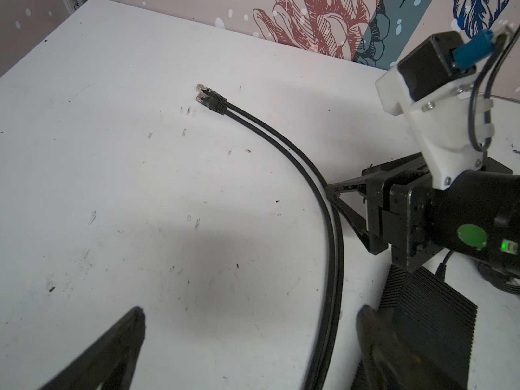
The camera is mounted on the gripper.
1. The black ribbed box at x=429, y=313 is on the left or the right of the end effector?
right
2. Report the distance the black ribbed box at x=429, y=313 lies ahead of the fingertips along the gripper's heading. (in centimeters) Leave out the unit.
6
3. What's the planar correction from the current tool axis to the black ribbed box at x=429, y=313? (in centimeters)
16 to the right, 9 down
